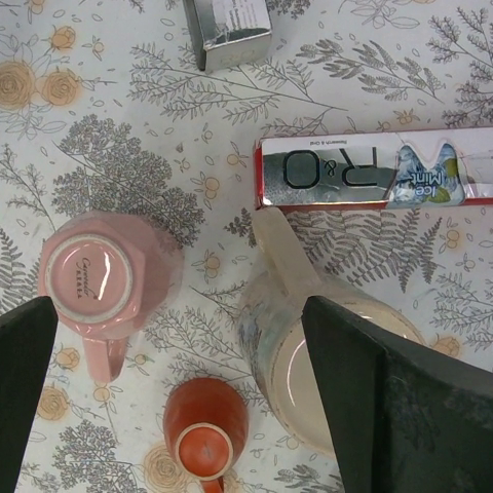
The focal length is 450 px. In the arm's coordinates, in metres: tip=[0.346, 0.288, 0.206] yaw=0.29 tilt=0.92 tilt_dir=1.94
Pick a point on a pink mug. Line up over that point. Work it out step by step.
Pink mug: pixel (111, 259)
Going straight down, the gripper lands at: (207, 286)
Gap right in the image ≈ -0.045 m
Gap up in the image ≈ 0.018 m
Image right, in the arm's axes = (cos(yaw), sin(yaw)) = (cos(0.29), sin(0.29)) = (0.958, 0.286)
Image up, in the arm's axes = (-sin(yaw), cos(yaw)) = (-0.286, 0.958)
Move = gap right · image right + gap up · image up = -0.045 · (0.958, 0.286) + 0.018 · (-0.286, 0.958) = (-0.048, 0.004) m
Target = tip + move = (0.346, 0.288) + (-0.048, 0.004) = (0.298, 0.292) m
Distance to move = √((-0.048)² + 0.004²) = 0.048 m
Lined up to begin with (within 0.02 m)? 0.048 ≥ 0.02, so no
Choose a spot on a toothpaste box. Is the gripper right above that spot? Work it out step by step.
Toothpaste box: pixel (465, 166)
Going straight down, the gripper lands at: (207, 286)
Gap right in the image ≈ 0.169 m
Gap up in the image ≈ 0.078 m
Image right, in the arm's axes = (cos(yaw), sin(yaw)) = (cos(0.29), sin(0.29)) = (0.958, 0.286)
Image up, in the arm's axes = (-sin(yaw), cos(yaw)) = (-0.286, 0.958)
Move = gap right · image right + gap up · image up = 0.169 · (0.958, 0.286) + 0.078 · (-0.286, 0.958) = (0.140, 0.123) m
Target = tip + move = (0.346, 0.288) + (0.140, 0.123) = (0.486, 0.411) m
Distance to move = √(0.140² + 0.123²) = 0.186 m
Lined up (within 0.02 m)? 0.186 ≥ 0.02, so no
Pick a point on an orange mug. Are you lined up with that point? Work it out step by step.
Orange mug: pixel (204, 408)
Going straight down, the gripper lands at: (207, 286)
Gap right in the image ≈ -0.001 m
Gap up in the image ≈ -0.082 m
Image right, in the arm's axes = (cos(yaw), sin(yaw)) = (cos(0.29), sin(0.29)) = (0.958, 0.286)
Image up, in the arm's axes = (-sin(yaw), cos(yaw)) = (-0.286, 0.958)
Move = gap right · image right + gap up · image up = -0.001 · (0.958, 0.286) + (-0.082) · (-0.286, 0.958) = (0.022, -0.079) m
Target = tip + move = (0.346, 0.288) + (0.022, -0.079) = (0.368, 0.209) m
Distance to move = √(0.022² + (-0.079)²) = 0.082 m
Lined up (within 0.02 m)? 0.082 ≥ 0.02, so no
